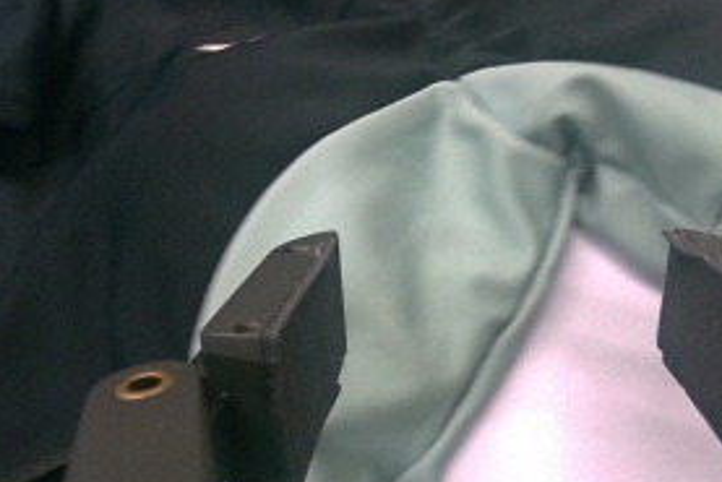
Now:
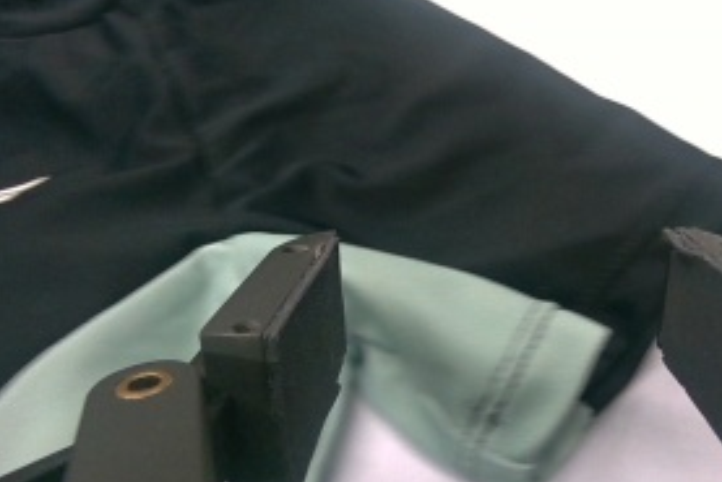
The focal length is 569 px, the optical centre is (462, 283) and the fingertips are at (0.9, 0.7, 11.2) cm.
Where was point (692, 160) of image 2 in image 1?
out of view
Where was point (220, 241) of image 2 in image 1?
[448, 80]
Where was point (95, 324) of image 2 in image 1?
[355, 124]
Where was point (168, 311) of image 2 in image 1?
[411, 128]
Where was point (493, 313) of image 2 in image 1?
out of view
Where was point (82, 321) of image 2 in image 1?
[344, 122]
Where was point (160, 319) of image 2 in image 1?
[406, 132]
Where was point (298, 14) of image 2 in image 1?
out of view
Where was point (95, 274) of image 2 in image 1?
[351, 88]
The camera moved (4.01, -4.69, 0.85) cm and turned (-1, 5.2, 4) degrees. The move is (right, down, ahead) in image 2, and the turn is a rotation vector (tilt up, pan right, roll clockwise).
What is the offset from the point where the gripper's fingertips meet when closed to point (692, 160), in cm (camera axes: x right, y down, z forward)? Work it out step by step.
Same point in image 1: out of view, so can't triangulate
Depth ≈ 14.3 cm
Right of the camera = (x - centre x) · depth / focal length = (692 - 462) · 14.3 / 569 = 5.8 cm
Down from the camera = (y - centre y) · depth / focal length = (160 - 283) · 14.3 / 569 = -3.1 cm
Offset = (right, down, depth) - fingertips = (5.8, -3.1, 14.3) - (0.9, 0.7, 11.2) = (4.9, -3.8, 3.1) cm
Between the fingers? no
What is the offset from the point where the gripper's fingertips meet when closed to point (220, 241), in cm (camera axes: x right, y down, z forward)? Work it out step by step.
Same point in image 1: (448, 80)
Lens distortion: small
Corrected for the turn = (448, 80) rotated by (1, -5.2, -4) degrees = (381, 70)
Shift in y = 70 - 241 = -171 px
Pixels from centre = 70 - 283 = -213 px
Depth = (focal length · move down - pixels from centre · move ahead) / shift = (569 · (-4.69) - (-213) · 0.85) / (-171) = (-2668.61 - (-181.05)) / (-171) = -2487.56 / (-171) = 14.5 cm
Right of the camera = (x - centre x) · depth / focal length = (220 - 462) · 14.5 / 569 = -6.2 cm
Down from the camera = (y - centre y) · depth / focal length = (241 - 283) · 14.5 / 569 = -1.1 cm
Offset = (right, down, depth) - fingertips = (-6.2, -1.1, 14.5) - (0.9, 0.7, 11.2) = (-7.1, -1.8, 3.3) cm
Between the fingers? no
